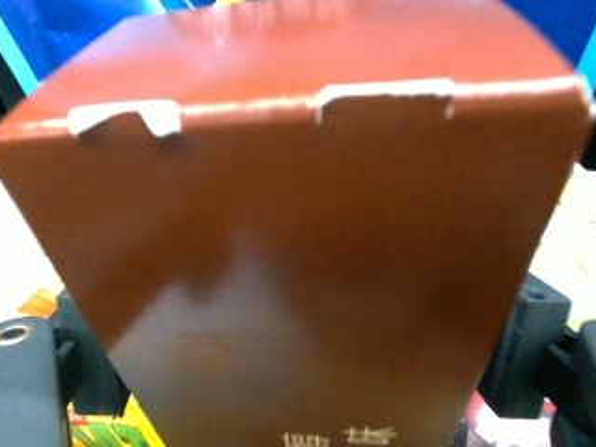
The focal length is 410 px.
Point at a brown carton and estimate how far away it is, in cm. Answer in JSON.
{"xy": [297, 233], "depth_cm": 4.1}
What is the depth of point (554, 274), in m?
0.26
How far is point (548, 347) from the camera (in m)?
0.07
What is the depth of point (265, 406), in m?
0.06
